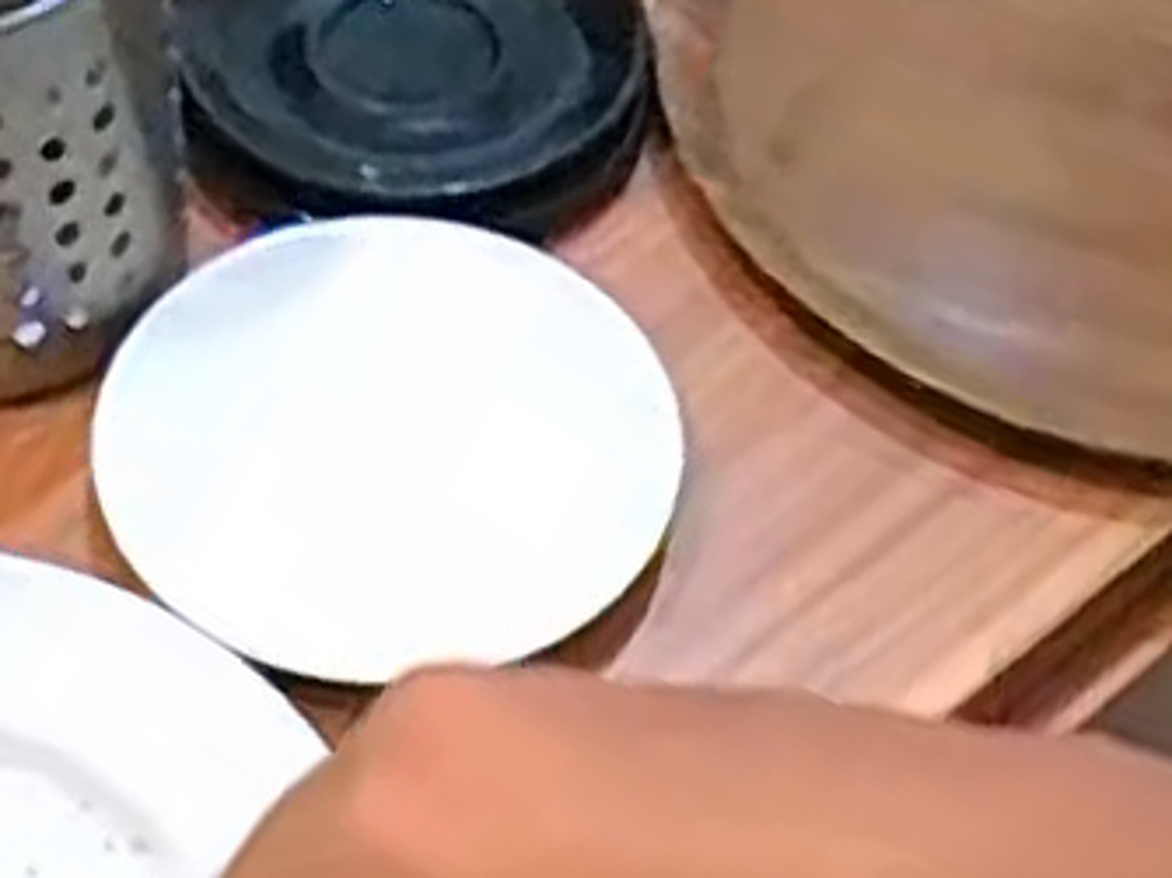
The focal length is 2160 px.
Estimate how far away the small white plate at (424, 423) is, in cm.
55.8
